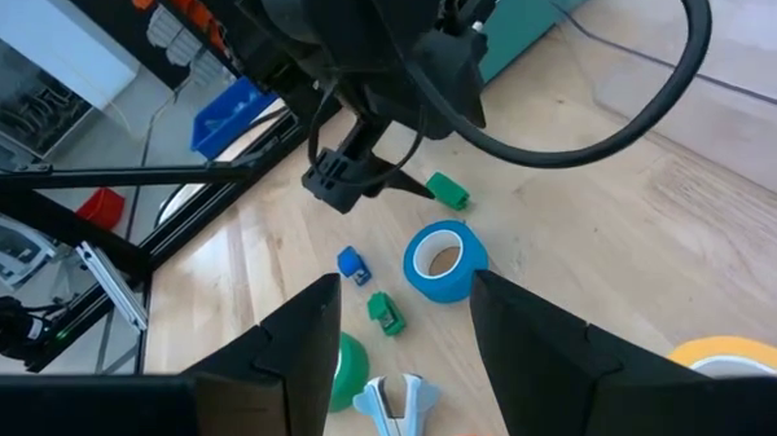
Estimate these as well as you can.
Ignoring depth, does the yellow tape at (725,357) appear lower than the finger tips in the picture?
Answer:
Yes.
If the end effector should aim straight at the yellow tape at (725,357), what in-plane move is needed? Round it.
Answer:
Needs 16 centimetres right and 8 centimetres down to point at the yellow tape at (725,357).
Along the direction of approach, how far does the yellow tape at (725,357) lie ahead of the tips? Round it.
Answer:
It's 6 centimetres.
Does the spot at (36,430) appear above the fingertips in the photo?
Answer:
No.
